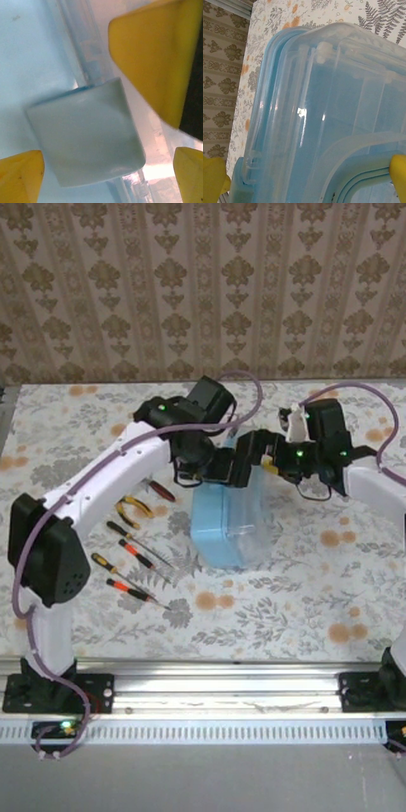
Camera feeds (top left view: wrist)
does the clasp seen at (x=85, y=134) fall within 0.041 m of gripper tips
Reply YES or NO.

YES

